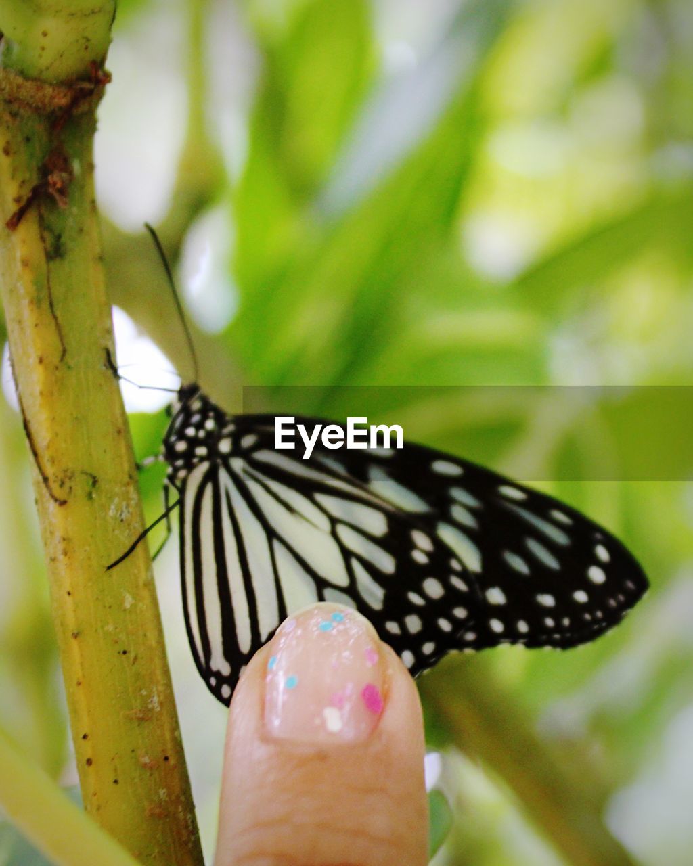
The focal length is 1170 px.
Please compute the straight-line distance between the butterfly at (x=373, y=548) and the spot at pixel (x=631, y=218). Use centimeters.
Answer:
4.6 centimetres
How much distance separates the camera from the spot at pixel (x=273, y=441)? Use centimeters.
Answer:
10.8 centimetres
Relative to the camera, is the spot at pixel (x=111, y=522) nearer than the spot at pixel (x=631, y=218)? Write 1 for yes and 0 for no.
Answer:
1
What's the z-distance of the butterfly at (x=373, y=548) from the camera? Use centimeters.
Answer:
10.8 centimetres
